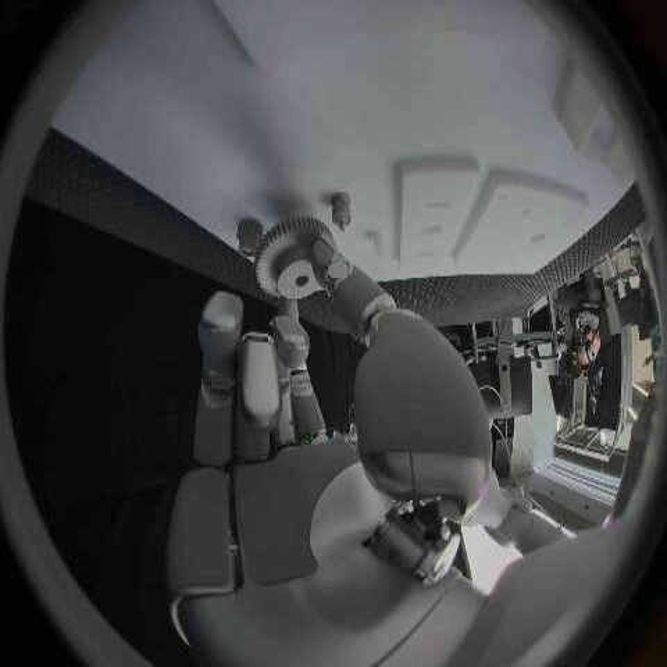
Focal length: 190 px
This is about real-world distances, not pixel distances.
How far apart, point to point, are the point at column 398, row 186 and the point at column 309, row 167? 5.9 centimetres
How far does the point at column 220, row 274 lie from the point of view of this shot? 23.3 centimetres
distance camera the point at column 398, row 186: 10.6 centimetres
